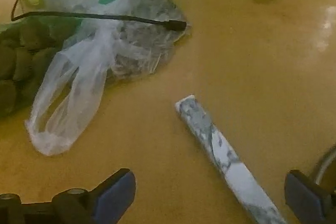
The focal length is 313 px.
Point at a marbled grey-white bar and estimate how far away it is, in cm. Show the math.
Position in the image: (232, 170)
Edge pixels: (223, 178), (244, 163)
Size in pixels = √((244 - 223)² + (178 - 163)²) = 26 px
Actual size ≈ 1.6 cm
Distance = focal length · actual size / size in pixels = 313 · 1.6 / 26 = 19.3 cm
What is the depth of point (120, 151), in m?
0.210
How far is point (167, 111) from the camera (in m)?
0.227
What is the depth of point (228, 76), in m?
0.242
